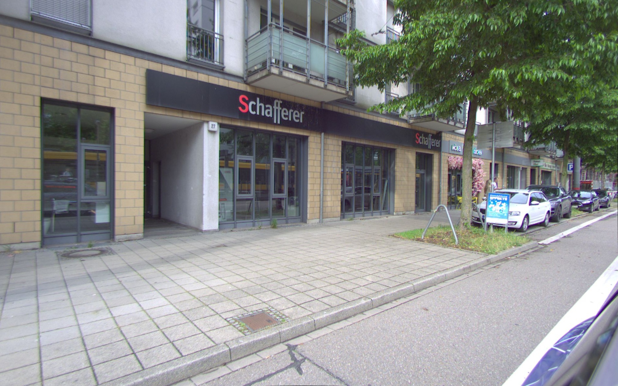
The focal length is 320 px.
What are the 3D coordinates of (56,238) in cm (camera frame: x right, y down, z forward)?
(-539, 102, 694)

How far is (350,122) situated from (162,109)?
22.2 ft

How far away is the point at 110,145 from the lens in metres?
7.53

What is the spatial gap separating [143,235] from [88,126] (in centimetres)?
442

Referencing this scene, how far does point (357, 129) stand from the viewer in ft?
40.9

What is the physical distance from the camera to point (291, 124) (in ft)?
34.0

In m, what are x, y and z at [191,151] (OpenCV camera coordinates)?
(-3.34, -1.07, 9.40)

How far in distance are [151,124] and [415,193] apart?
1181 centimetres

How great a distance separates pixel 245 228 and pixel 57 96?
5382 millimetres

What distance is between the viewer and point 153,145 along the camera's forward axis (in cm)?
1243

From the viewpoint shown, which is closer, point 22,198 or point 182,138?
point 22,198

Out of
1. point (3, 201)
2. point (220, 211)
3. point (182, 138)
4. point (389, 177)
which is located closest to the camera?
point (3, 201)

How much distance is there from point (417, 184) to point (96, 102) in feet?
52.2

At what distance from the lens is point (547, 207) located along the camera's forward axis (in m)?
12.8

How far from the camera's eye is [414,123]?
15.2 m

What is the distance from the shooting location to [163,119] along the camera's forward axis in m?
8.64

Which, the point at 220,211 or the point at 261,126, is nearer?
the point at 261,126

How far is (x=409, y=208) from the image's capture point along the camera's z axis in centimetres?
1522

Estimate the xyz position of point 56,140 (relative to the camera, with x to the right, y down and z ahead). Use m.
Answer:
(-7.02, -1.32, 9.03)

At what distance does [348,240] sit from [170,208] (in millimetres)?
6375

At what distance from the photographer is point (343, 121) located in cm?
1191

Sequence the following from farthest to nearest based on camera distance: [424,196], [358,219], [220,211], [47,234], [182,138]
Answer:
[424,196]
[358,219]
[220,211]
[182,138]
[47,234]
